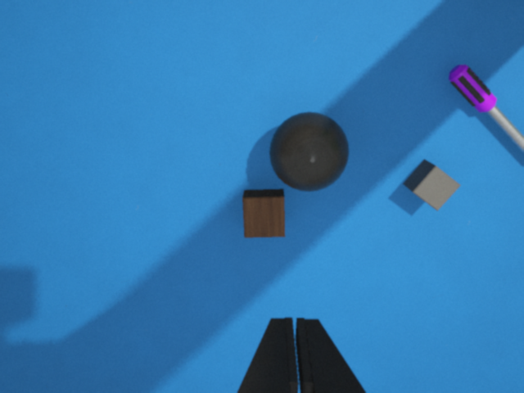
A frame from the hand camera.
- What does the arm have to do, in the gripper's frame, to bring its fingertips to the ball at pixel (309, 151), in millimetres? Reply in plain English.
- To get to the ball at pixel (309, 151): 20 millimetres right, 8 millimetres up and 162 millimetres forward.
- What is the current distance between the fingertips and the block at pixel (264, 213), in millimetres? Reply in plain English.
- Close to 197 millimetres.
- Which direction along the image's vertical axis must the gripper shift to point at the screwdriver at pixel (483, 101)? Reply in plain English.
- Move the hand up.
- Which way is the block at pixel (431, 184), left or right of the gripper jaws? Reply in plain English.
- Right, I think.
